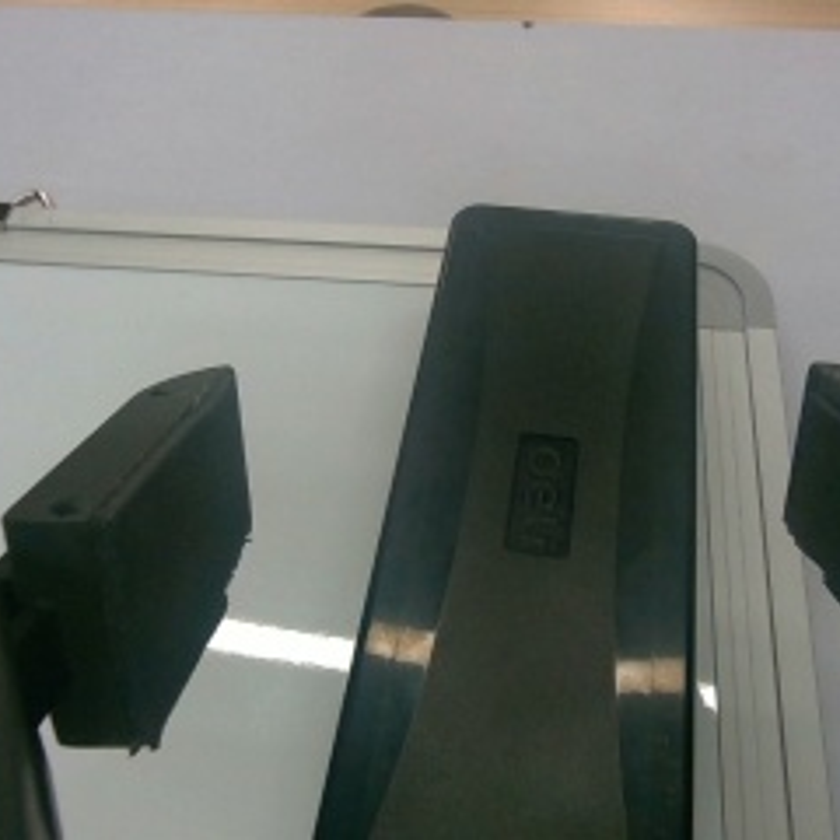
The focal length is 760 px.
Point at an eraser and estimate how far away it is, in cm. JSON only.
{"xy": [547, 509], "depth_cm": 12.4}
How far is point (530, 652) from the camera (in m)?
0.113
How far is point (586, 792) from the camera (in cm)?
10.3
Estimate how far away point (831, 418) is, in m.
0.090
